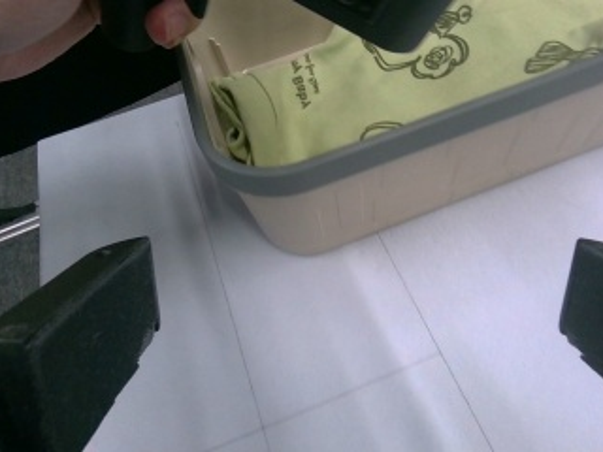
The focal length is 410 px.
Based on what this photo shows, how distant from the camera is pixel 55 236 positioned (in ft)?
0.88

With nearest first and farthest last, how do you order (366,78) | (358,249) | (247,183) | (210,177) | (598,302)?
1. (598,302)
2. (247,183)
3. (358,249)
4. (366,78)
5. (210,177)

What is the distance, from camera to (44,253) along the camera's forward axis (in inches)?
10.39

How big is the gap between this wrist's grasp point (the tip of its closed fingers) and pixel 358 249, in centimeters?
11.8

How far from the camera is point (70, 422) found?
0.206ft

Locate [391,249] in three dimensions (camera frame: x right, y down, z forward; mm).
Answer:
(50, 13, 225)

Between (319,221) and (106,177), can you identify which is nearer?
(319,221)

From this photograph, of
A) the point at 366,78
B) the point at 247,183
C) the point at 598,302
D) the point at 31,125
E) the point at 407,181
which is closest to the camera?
the point at 598,302

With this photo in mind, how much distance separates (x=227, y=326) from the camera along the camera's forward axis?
0.719ft

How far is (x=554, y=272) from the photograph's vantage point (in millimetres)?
204

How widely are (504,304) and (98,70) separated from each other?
106.3 cm

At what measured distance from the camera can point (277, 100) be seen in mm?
236

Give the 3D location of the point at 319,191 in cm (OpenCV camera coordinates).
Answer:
(0.8, -1.4, 16.9)

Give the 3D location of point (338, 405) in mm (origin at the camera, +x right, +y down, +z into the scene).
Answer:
(17, 84, 190)

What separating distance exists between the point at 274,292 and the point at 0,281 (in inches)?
45.11

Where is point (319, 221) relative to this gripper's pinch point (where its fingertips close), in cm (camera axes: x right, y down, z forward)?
(-0.5, -1.1, 8.1)

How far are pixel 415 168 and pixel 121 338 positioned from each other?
140 millimetres

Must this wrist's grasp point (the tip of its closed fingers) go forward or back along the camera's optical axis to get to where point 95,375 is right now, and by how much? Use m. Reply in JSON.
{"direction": "back", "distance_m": 0.043}

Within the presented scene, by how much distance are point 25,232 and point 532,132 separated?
1289mm

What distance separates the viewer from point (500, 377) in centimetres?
18.4

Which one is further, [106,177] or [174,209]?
[106,177]

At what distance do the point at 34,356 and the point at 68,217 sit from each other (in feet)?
0.82

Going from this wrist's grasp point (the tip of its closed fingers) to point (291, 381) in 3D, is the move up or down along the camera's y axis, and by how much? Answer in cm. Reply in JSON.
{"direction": "down", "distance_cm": 6.7}

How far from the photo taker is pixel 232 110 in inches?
9.00

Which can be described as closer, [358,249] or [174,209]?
[358,249]

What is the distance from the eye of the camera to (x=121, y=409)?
0.21m

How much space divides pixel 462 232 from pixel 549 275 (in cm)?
4.8
